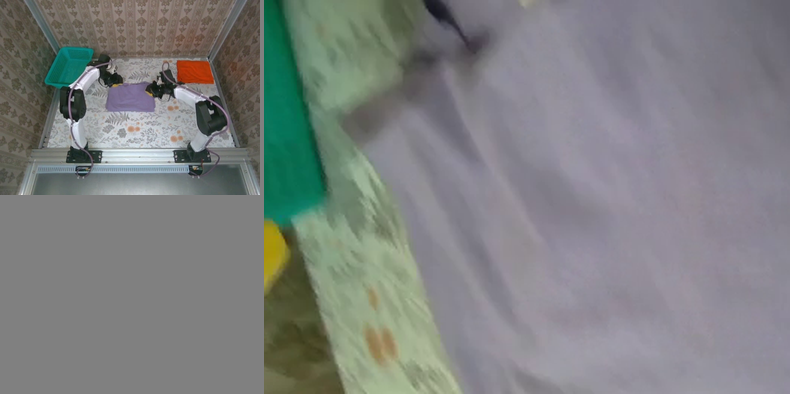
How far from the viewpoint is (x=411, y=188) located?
1.073 feet

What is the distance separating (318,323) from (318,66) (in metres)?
0.37

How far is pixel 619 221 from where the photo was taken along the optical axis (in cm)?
22.1

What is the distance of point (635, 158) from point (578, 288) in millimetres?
65

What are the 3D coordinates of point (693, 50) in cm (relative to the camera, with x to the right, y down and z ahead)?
(5.2, -4.6, 18.1)

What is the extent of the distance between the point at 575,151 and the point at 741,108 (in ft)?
0.25

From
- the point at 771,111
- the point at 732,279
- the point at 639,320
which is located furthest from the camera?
the point at 639,320

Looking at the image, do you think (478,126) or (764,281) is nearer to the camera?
(764,281)

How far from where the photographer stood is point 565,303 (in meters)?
0.25

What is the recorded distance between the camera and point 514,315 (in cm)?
28.6

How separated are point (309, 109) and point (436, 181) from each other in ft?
0.79

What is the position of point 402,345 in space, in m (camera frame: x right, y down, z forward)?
(-0.095, 0.115, 0.461)

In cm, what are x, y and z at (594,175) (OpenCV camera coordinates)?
(2.7, -0.8, 22.6)

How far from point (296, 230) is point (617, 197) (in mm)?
499

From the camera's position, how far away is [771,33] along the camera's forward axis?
158mm

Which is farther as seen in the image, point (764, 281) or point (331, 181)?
point (331, 181)

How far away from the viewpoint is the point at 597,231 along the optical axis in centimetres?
23.0

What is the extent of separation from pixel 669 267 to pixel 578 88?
7.6 centimetres

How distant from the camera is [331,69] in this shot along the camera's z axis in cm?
44.2

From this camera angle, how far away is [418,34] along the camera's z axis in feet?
1.07

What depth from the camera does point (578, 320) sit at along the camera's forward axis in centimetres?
24.9

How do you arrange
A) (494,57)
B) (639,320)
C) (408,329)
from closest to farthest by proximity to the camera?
1. (639,320)
2. (494,57)
3. (408,329)

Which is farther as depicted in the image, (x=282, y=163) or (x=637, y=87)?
(x=282, y=163)
